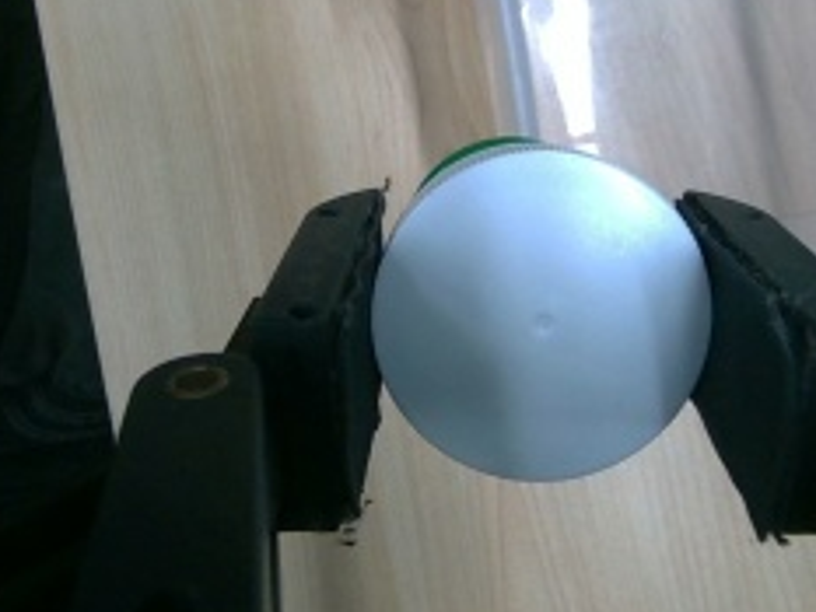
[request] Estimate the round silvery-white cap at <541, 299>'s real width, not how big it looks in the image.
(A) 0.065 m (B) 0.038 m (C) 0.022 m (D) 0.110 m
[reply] B
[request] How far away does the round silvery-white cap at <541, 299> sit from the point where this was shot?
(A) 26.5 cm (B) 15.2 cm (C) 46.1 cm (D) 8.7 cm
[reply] D
